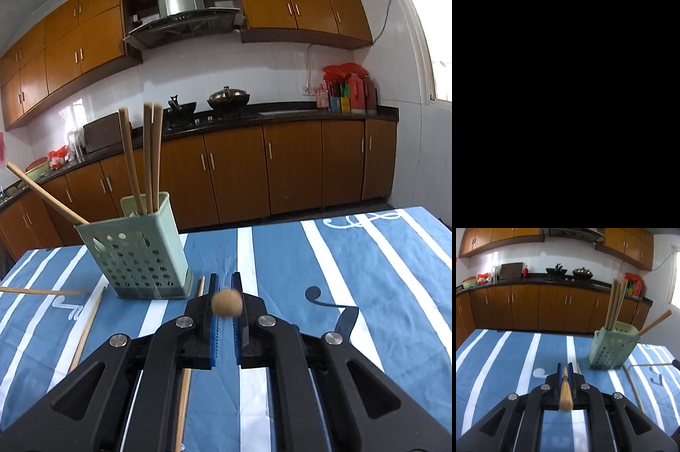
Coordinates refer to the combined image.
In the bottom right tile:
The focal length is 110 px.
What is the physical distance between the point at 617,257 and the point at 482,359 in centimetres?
235.0

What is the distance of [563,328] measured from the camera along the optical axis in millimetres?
1563

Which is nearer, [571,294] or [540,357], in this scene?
[540,357]

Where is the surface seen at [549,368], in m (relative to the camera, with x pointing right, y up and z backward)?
(-0.053, -0.082, -0.297)

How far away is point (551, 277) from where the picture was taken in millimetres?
1349

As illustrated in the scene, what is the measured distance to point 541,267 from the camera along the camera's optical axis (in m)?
1.44

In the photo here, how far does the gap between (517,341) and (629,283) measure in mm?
2176

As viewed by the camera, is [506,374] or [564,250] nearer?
[506,374]

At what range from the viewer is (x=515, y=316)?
1.33 meters

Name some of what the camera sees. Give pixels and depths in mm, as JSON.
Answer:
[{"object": "wooden chopstick", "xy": [565, 393], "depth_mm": 73}, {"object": "blue striped tablecloth", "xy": [499, 366], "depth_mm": 262}, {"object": "green perforated holder", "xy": [611, 348], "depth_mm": 270}]

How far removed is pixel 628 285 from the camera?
1.63m

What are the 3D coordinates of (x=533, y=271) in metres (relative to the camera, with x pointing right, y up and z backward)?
(-0.569, 1.169, -1.458)

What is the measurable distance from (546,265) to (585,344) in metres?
1.68

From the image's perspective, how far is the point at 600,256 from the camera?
4.619 ft

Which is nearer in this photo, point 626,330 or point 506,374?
point 506,374

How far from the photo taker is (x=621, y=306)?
1.44 metres

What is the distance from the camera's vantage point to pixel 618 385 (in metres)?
0.28

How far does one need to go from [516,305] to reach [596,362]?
132.6 centimetres
